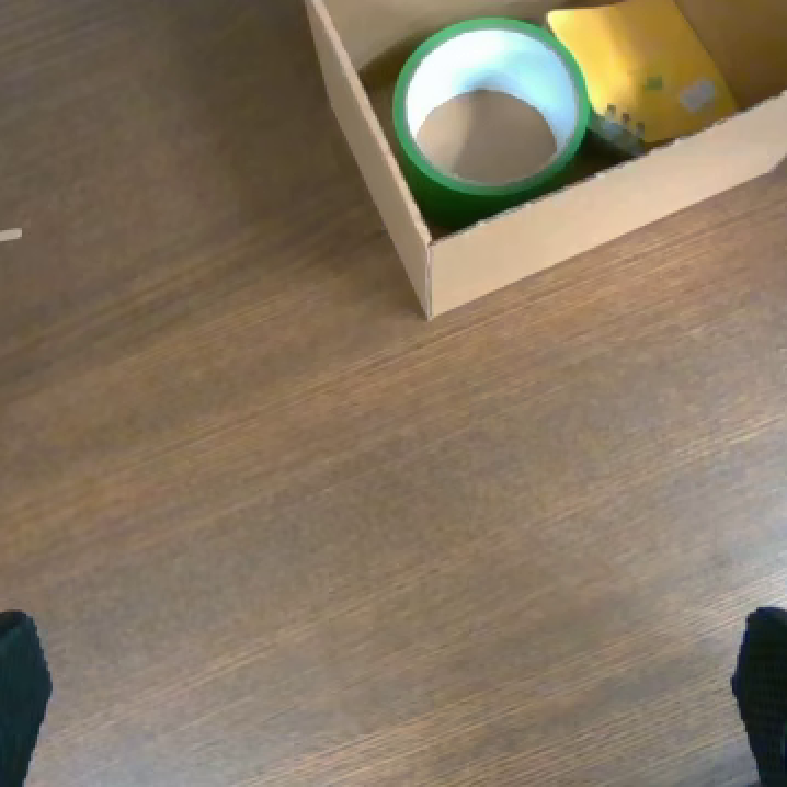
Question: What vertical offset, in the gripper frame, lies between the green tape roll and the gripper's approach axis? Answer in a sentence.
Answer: On the wrist cam picture, the green tape roll is away from where the fingers aim, vertically, by 6.9 cm up.

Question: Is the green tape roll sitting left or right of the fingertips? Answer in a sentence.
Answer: The green tape roll is positioned to the gripper's right.

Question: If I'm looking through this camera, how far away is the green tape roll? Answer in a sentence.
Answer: The camera sees the green tape roll at a depth of 35.0 cm.

